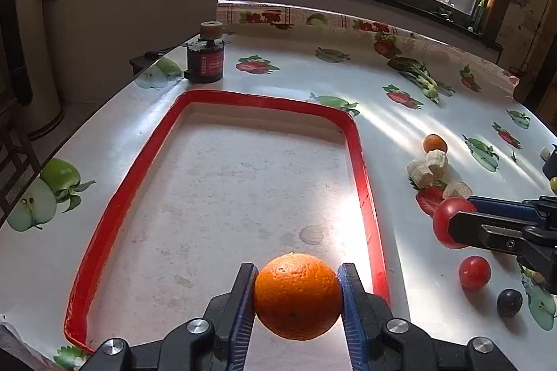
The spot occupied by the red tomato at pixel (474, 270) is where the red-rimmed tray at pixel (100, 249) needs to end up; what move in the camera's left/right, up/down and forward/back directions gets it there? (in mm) 294 right, 27 down, 41 forward
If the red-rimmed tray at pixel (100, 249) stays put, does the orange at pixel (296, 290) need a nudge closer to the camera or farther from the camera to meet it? farther
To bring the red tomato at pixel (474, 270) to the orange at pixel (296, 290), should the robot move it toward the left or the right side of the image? left
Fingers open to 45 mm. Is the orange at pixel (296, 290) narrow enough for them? Yes.
